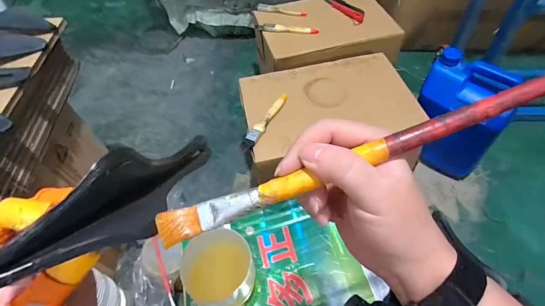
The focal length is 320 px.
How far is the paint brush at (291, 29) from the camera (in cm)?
84.6
